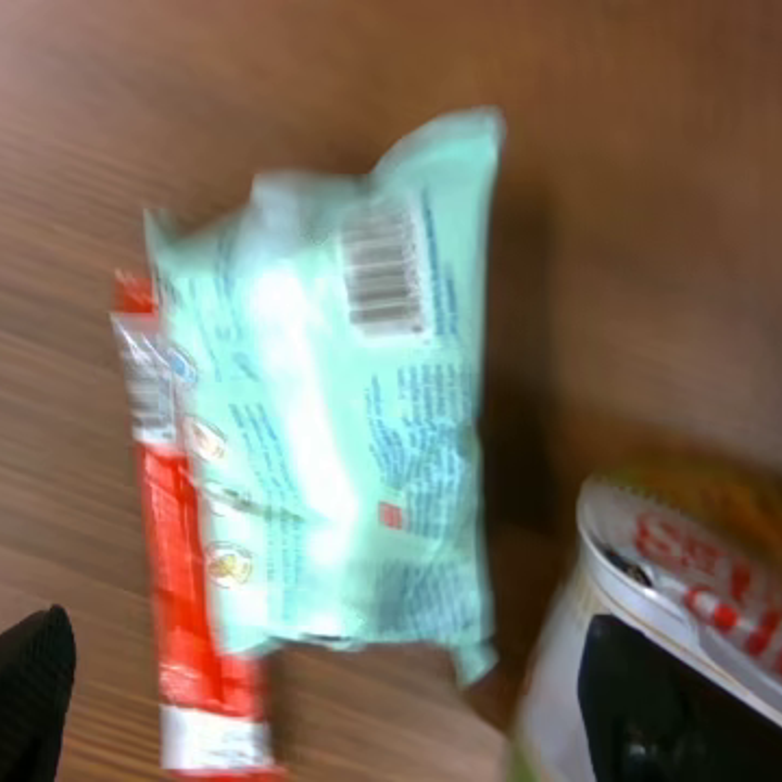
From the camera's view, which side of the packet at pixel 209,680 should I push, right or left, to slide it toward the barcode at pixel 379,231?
left
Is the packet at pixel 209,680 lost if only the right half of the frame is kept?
yes
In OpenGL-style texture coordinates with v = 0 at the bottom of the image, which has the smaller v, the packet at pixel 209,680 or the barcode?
the packet
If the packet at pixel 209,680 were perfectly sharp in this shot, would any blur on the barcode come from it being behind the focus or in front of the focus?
in front of the focus
